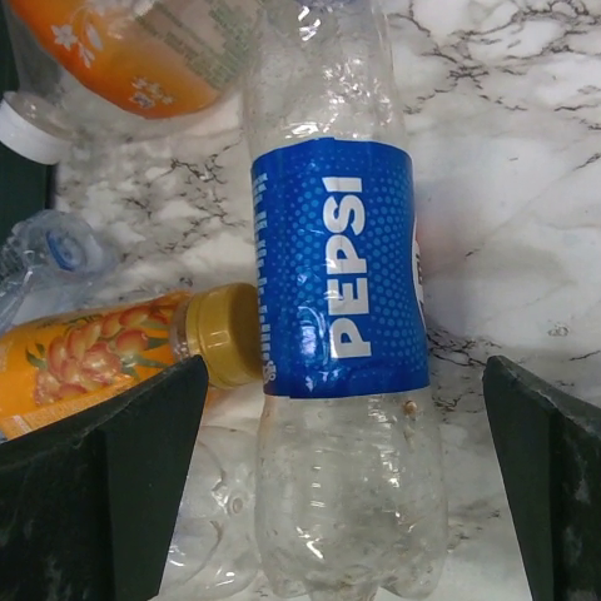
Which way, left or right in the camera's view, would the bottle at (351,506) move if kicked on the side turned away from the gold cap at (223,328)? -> Left
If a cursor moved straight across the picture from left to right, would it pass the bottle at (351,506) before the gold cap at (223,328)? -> No
